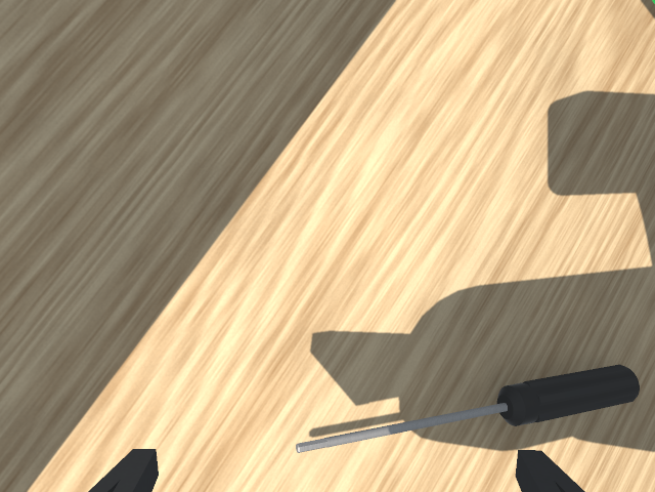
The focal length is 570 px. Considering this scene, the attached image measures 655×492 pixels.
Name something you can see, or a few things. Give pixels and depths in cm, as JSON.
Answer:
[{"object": "screwdriver", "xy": [522, 403], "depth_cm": 21.1}]

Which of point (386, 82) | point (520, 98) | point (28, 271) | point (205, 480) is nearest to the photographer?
point (28, 271)

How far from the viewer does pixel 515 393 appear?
214mm

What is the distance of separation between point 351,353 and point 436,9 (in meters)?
0.13

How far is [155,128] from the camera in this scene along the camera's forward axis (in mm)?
171

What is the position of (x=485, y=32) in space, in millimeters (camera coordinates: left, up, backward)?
(-61, 82, -221)

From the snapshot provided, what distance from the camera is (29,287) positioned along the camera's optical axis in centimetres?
15.8

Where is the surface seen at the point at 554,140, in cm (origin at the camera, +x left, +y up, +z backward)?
(-9.3, 4.3, -23.6)

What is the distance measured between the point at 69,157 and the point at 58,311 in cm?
4.3

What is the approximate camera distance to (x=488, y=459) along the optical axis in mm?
224

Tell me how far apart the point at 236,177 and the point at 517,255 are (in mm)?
117

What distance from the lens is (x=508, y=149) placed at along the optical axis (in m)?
0.23

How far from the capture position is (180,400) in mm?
175

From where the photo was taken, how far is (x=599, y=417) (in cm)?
24.8

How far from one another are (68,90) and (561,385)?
0.20m

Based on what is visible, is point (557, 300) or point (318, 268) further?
point (557, 300)

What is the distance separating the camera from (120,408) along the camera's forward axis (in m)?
0.17

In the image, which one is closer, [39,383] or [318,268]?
[39,383]
